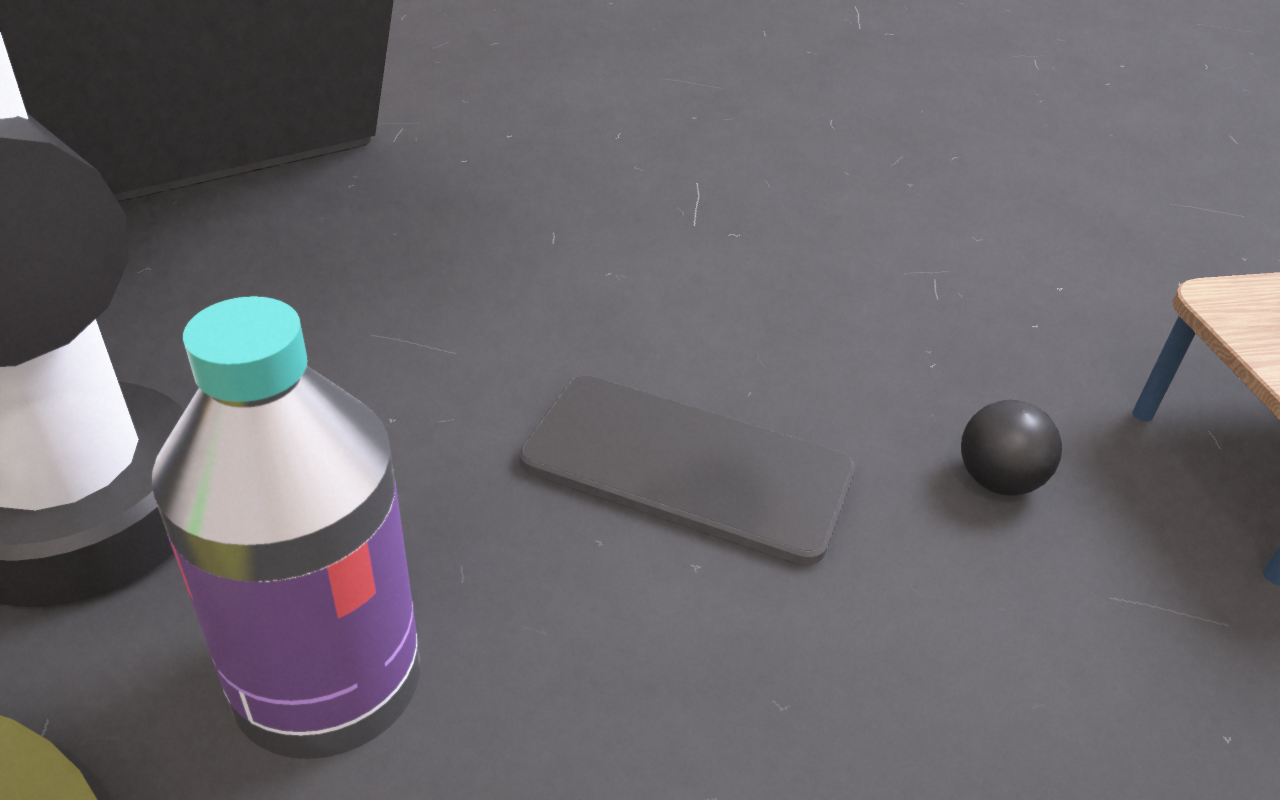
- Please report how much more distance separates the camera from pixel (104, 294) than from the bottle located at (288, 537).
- I'd say 6.0 centimeters.
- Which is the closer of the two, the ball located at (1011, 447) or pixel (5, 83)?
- The closer one is pixel (5, 83).
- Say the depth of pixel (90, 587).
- Looks like 39.8 centimeters.
